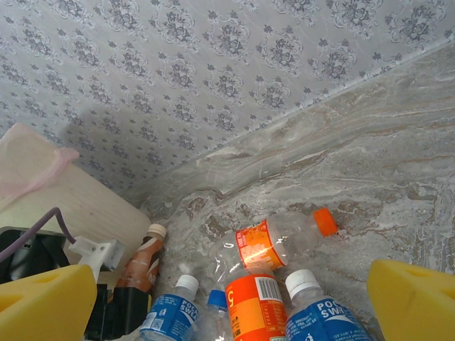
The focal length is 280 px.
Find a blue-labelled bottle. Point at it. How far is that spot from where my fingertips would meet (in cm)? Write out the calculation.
Where the fingertips would meet: at (231, 275), depth ≈ 9.3 cm
Blue-labelled bottle: at (173, 314), depth ≈ 32.9 cm
Ahead = object depth − fingertip depth = 32.9 − 9.3 = 23.6 cm
Right of the fingertips ≈ -6.7 cm
Down from the fingertips ≈ 13.6 cm
Distance = √(ahead² + right² + down²) = √(23.6² + (-6.7)² + 13.6²) = 28.1 cm
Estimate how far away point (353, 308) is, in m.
0.264
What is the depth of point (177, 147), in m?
0.655
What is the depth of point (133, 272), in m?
0.429
